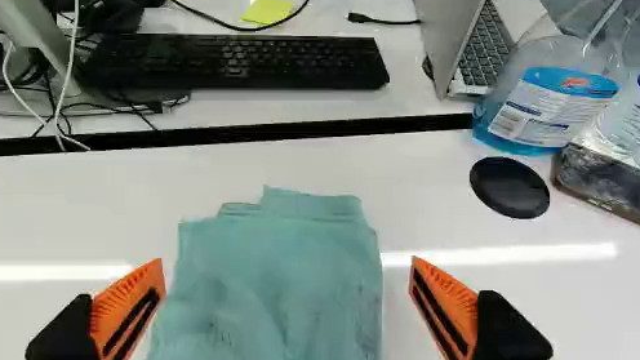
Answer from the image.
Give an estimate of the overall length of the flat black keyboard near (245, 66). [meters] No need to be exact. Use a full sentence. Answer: The true length of the flat black keyboard near (245, 66), not its pixel size, is 0.43 m.
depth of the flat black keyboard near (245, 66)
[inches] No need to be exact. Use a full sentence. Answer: The camera sees the flat black keyboard near (245, 66) at a depth of 18 in.
